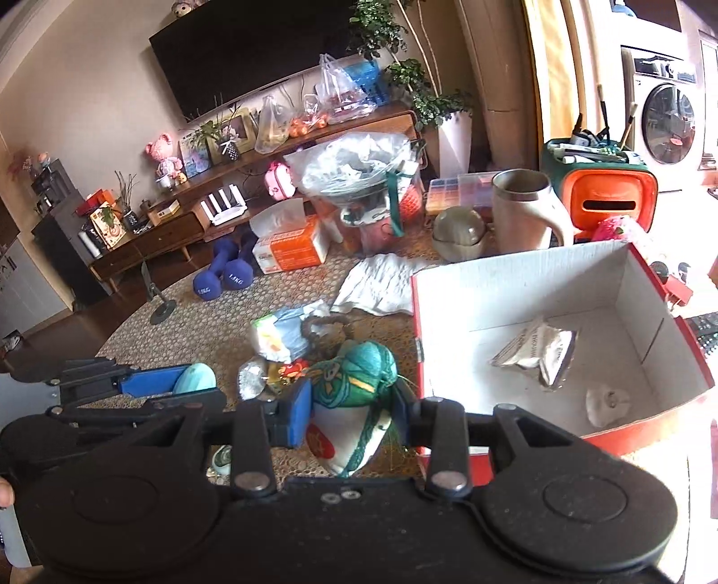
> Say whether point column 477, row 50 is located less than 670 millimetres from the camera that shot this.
no
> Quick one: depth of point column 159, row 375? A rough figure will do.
Looks like 192 millimetres.
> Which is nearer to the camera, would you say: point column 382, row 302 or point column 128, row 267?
Point column 382, row 302 is the nearer one.
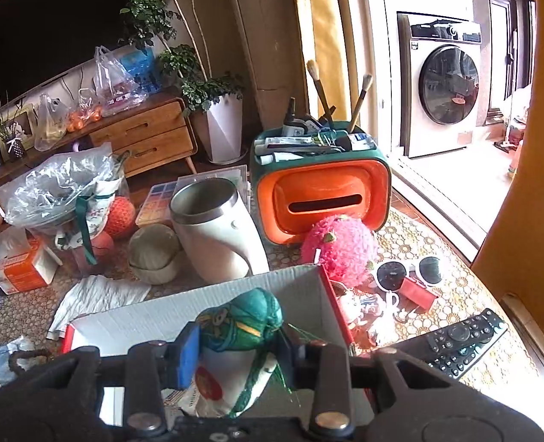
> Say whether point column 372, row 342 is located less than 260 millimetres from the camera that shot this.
no
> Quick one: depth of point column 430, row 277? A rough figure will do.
Looks like 387 millimetres.
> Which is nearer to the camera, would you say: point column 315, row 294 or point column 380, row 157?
Point column 315, row 294 is the nearer one.
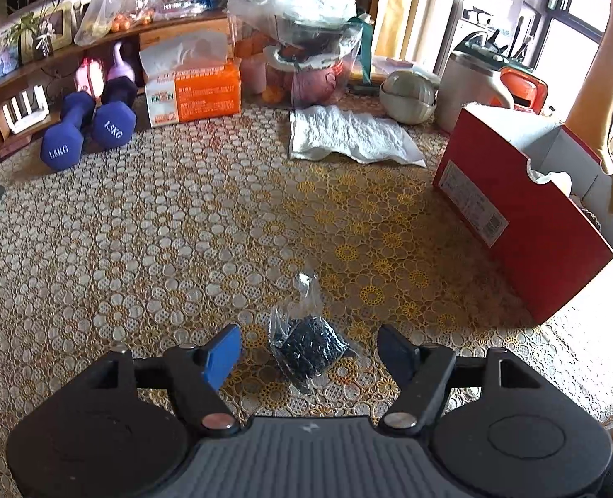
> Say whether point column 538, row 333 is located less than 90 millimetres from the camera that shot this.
no
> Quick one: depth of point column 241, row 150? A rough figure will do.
Looks like 349 millimetres.
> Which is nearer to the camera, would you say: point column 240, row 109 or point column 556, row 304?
Point column 556, row 304 is the nearer one.
